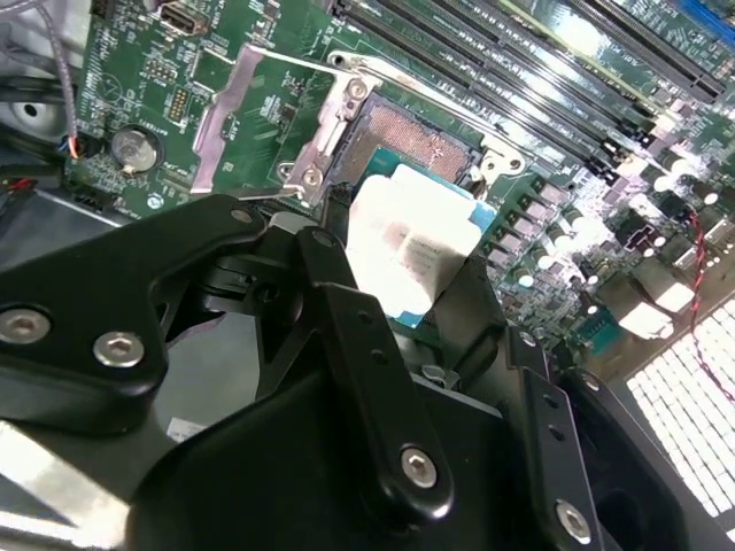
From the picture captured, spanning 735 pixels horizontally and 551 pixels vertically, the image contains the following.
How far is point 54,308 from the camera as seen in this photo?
6.3cm

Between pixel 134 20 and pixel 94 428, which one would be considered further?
pixel 134 20

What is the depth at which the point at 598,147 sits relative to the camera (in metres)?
0.207

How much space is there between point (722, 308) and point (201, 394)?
0.799 feet

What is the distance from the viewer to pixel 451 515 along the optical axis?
0.215ft

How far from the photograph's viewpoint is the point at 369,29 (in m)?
0.182

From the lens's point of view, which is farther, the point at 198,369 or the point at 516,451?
the point at 198,369

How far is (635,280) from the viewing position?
24.2 cm

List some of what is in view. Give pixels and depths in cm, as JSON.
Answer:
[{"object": "cover plate", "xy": [219, 118], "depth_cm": 15.2}]

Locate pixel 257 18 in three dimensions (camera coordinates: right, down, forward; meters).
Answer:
(-0.044, -0.103, 0.182)

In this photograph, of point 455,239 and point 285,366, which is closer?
point 285,366

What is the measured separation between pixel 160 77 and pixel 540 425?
0.656 feet

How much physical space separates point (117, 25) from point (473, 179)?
0.167 meters

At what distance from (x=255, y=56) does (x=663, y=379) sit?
0.240 m

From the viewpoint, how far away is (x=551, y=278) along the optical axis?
0.831 feet

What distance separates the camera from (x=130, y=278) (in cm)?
7.4

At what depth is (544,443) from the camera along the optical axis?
0.263 ft

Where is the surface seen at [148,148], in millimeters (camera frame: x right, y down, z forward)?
(-100, -57, 207)
